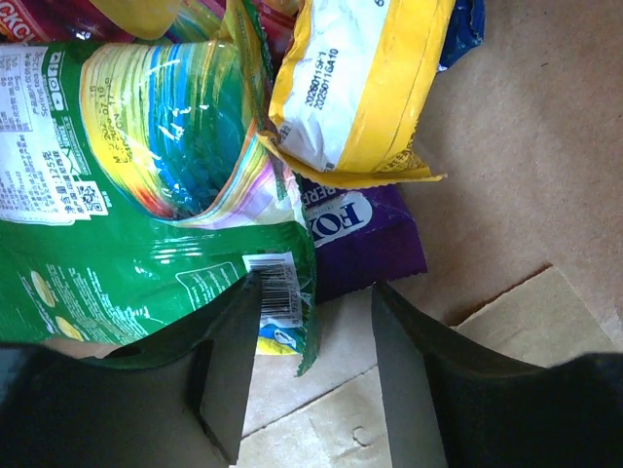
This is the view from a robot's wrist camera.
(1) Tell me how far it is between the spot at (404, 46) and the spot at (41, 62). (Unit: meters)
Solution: About 0.103 m.
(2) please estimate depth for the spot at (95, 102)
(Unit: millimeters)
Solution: About 106 mm.
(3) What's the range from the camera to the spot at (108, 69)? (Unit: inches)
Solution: About 4.1 in.
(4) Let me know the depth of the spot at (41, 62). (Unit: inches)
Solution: About 4.3 in.
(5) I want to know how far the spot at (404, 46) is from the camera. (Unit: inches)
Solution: About 3.7 in.
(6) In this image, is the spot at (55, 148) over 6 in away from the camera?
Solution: No.
